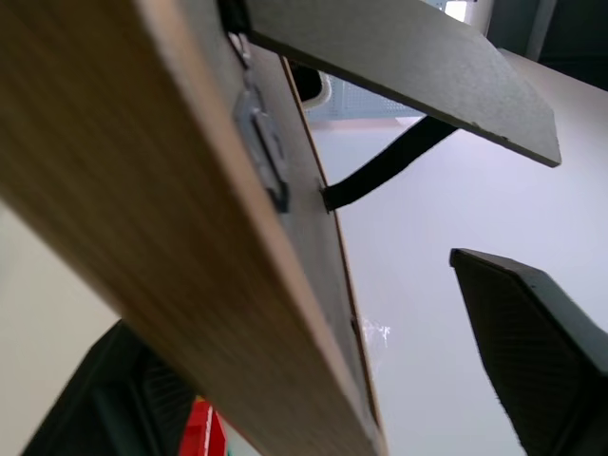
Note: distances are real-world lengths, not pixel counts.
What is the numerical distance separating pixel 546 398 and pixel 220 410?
59mm

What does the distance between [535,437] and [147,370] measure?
0.232 ft

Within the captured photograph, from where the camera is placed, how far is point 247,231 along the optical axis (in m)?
0.052

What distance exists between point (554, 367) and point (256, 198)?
58 millimetres

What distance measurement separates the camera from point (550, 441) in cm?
6.4

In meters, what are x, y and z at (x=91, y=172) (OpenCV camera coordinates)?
(-0.027, -0.007, 0.048)

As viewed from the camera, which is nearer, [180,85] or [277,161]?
[180,85]

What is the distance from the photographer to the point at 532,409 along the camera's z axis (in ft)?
0.226

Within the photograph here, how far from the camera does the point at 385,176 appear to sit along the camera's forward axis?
137 millimetres

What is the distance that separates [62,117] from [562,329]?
0.081m

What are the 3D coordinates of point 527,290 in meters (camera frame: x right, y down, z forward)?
(0.044, 0.012, 0.071)

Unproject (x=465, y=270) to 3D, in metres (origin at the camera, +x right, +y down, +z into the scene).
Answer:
(0.043, 0.011, 0.095)

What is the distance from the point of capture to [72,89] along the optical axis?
0.139 ft

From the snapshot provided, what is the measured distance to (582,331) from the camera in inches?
2.46

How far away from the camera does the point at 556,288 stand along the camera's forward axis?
7.2 centimetres

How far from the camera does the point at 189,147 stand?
46 millimetres

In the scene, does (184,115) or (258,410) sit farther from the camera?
(258,410)

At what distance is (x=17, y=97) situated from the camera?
0.140 feet

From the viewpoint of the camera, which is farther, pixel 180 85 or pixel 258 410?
pixel 258 410

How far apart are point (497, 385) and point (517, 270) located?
0.025 metres
